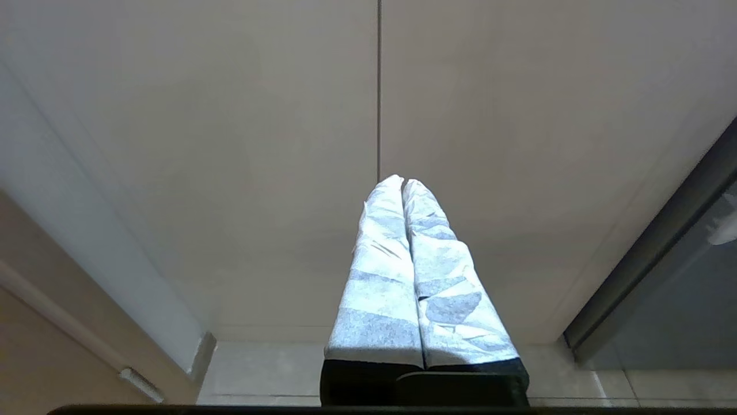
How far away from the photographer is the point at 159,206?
0.66 metres

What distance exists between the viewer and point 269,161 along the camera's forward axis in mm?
583

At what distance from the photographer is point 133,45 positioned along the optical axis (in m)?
0.45

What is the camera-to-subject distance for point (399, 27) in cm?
43.0

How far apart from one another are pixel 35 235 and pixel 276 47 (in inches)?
16.67

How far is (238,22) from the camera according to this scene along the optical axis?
1.401 feet

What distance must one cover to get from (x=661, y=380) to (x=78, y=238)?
1.40m

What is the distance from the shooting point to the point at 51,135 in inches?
21.25

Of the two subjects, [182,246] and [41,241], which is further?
[182,246]

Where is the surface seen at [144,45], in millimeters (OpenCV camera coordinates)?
(-271, -201, 448)

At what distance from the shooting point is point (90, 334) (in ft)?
2.01

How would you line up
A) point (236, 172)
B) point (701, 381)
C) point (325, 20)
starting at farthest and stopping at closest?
point (701, 381)
point (236, 172)
point (325, 20)

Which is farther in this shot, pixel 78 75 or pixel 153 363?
pixel 153 363

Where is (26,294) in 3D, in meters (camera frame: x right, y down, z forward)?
(-0.467, 0.112, 0.508)

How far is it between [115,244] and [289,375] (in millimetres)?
611

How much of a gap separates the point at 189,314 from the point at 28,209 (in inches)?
20.66

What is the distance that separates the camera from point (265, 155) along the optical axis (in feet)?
1.89

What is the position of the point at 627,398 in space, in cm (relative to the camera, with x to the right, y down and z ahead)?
(69.0, 49.6, 99.4)

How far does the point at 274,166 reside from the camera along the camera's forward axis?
1.938 feet

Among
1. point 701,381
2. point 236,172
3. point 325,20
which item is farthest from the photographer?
point 701,381

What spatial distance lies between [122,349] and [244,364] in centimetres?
45.9

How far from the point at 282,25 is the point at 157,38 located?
0.501ft

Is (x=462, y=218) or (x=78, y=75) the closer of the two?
(x=78, y=75)
